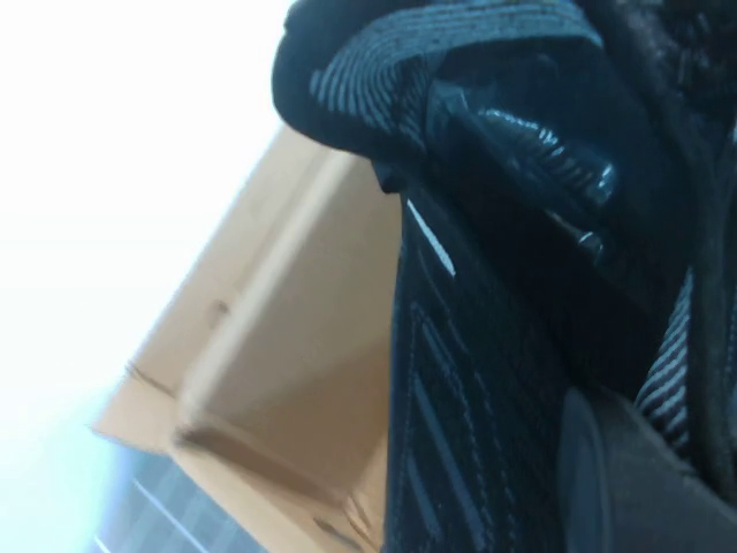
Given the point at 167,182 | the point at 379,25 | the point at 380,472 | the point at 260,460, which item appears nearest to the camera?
the point at 379,25

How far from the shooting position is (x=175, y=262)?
512 millimetres

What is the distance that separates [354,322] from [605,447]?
0.275 m

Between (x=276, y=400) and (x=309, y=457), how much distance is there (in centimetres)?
4.2

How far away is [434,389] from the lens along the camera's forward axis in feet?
0.403

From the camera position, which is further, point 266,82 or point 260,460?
point 266,82

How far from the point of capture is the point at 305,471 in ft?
1.191

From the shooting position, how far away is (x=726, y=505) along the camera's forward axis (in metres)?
0.080

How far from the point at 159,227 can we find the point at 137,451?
0.575 ft

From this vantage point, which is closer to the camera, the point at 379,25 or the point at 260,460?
the point at 379,25

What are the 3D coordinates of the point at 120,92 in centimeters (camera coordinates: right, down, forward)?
(-15.8, -12.9, 45.6)

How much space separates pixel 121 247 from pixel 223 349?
0.639 feet

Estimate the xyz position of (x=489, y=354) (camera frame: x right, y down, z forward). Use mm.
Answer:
(21, 11, 119)

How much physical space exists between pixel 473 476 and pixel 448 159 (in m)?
0.054

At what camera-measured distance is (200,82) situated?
0.490 metres

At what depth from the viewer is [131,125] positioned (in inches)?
18.35

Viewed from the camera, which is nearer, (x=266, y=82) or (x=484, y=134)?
(x=484, y=134)

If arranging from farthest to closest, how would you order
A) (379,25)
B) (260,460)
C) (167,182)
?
(167,182) > (260,460) > (379,25)

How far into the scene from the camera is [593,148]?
0.114m

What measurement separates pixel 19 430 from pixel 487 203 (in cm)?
44.5

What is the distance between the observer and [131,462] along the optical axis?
1.770 feet

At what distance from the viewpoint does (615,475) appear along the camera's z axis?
0.081m

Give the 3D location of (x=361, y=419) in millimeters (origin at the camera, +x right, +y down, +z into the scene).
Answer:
(-2, 70, 380)
